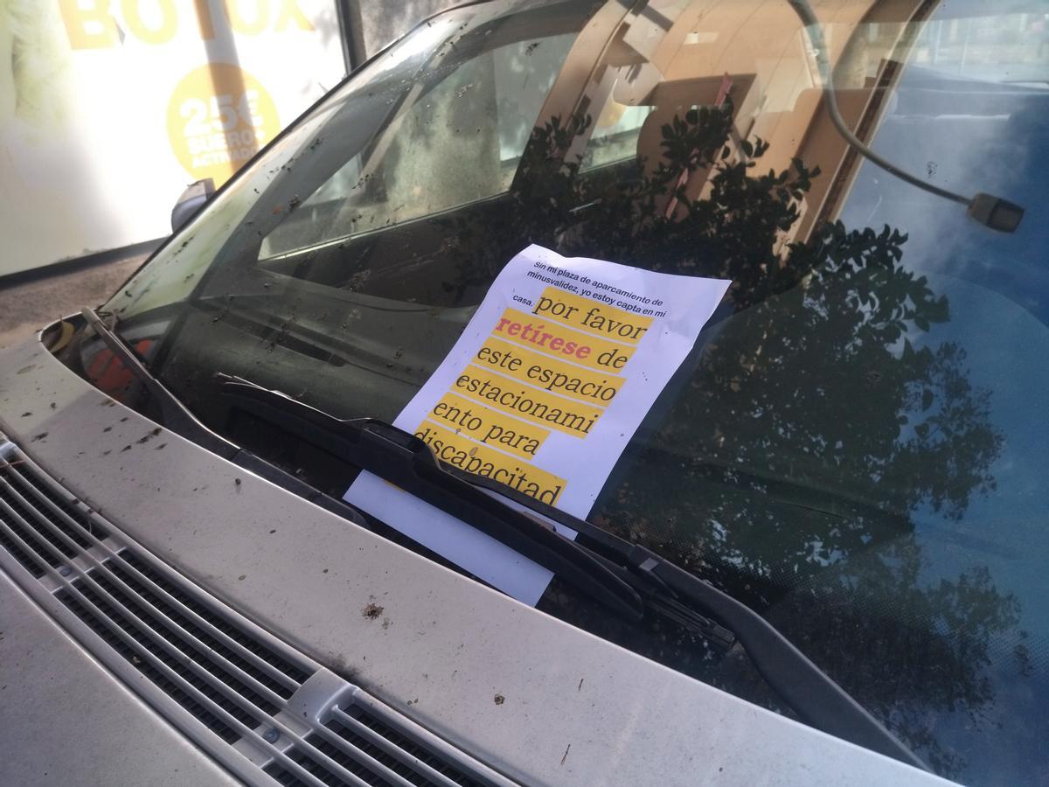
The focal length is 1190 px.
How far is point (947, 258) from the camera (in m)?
0.841
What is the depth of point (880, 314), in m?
0.834
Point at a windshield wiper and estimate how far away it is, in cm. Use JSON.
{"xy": [579, 557], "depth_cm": 76.6}
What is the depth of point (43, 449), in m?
0.927
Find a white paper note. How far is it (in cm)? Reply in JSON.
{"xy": [544, 397], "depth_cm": 85.9}
